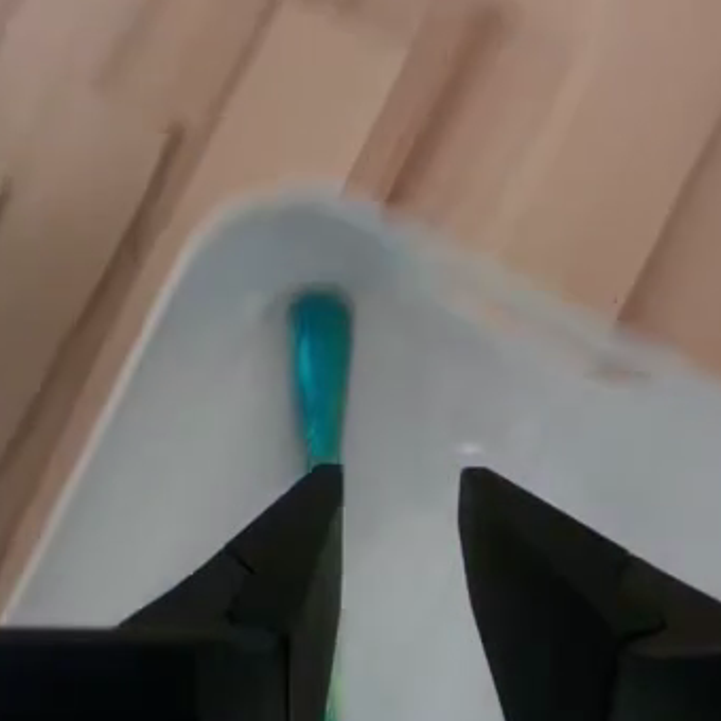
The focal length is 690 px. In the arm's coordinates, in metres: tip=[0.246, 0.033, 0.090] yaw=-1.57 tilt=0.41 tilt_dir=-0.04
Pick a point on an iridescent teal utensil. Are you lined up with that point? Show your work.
Iridescent teal utensil: pixel (319, 393)
Spot straight below the gripper: (379, 467)
Offset right in the picture ~ -0.018 m
Offset up in the picture ~ 0.022 m
Picture right, in the arm's axes = (cos(yaw), sin(yaw)) = (cos(-1.57), sin(-1.57)) = (0.001, -1.000)
Picture up, in the arm's axes = (-sin(yaw), cos(yaw)) = (1.000, 0.001)
Move = offset right * picture right + offset up * picture up = -0.018 * (0.001, -1.000) + 0.022 * (1.000, 0.001) = (0.022, 0.018) m
New position = tip + move = (0.246, 0.033) + (0.022, 0.018) = (0.268, 0.051) m
Distance to move = sqrt(0.022**2 + 0.018**2) = 0.028 m
Lined up (within 0.02 m)? 0.028 >= 0.02, so no
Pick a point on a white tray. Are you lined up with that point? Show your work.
White tray: pixel (662, 454)
Spot straight below the gripper: (379, 467)
Offset right in the picture ~ 0.089 m
Offset up in the picture ~ 0.003 m
Picture right, in the arm's axes = (cos(yaw), sin(yaw)) = (cos(-1.57), sin(-1.57)) = (0.001, -1.000)
Picture up, in the arm's axes = (-sin(yaw), cos(yaw)) = (1.000, 0.001)
Move = offset right * picture right + offset up * picture up = 0.089 * (0.001, -1.000) + 0.003 * (1.000, 0.001) = (0.003, -0.089) m
New position = tip + move = (0.246, 0.033) + (0.003, -0.089) = (0.249, -0.056) m
Distance to move = sqrt(0.003**2 + (-0.089)**2) = 0.089 m
Lined up (within 0.02 m)? 0.089 >= 0.02, so no
